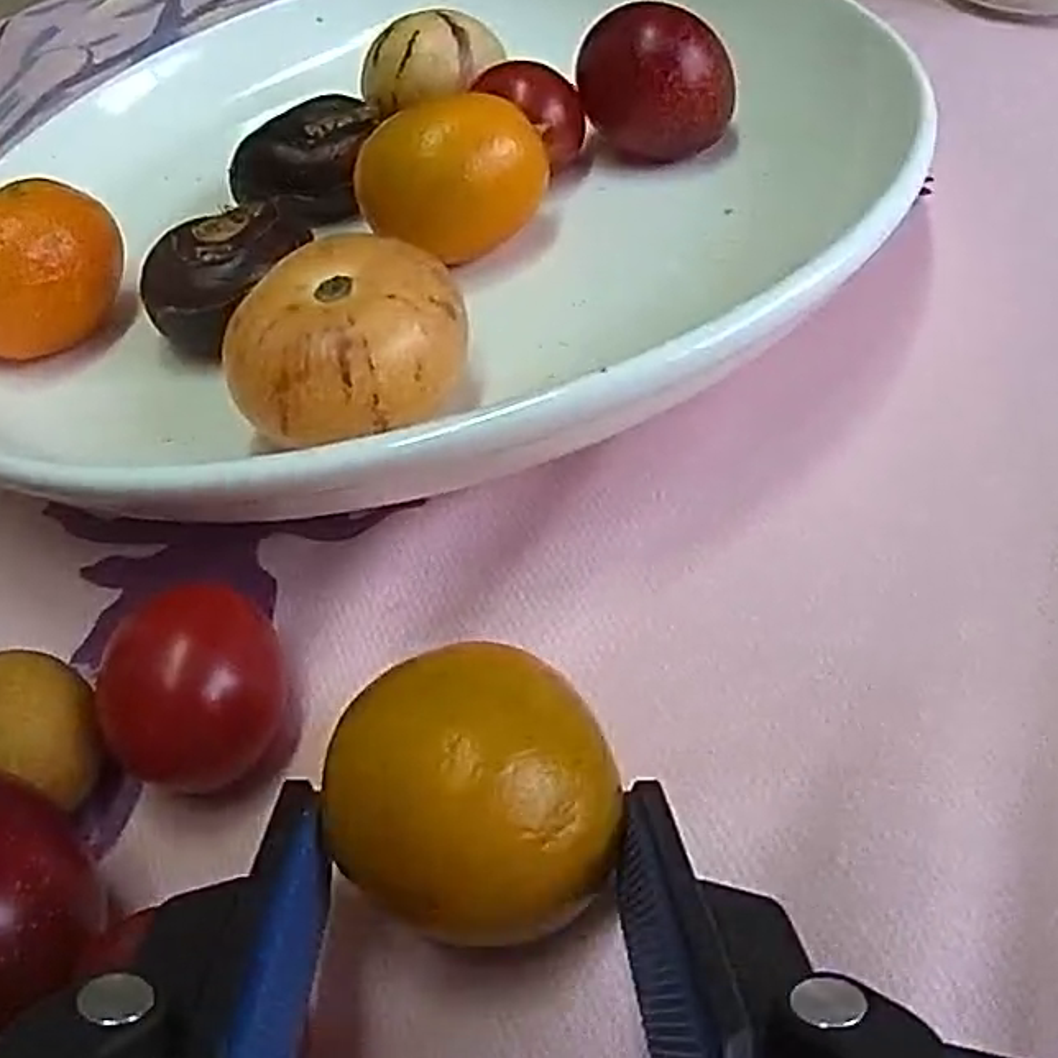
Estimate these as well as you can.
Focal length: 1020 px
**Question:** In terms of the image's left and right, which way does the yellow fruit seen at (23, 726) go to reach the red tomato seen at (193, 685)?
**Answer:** Right

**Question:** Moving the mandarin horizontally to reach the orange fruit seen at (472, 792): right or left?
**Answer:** Right

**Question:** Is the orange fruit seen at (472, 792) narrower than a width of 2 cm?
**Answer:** Nope

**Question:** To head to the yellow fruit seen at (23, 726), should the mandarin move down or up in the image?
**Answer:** Down

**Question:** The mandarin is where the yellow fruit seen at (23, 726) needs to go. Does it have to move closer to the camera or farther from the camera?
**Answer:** Farther

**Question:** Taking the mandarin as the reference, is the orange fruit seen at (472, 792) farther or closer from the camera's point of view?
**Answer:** Closer

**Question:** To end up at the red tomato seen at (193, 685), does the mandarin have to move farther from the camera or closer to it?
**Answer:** Closer

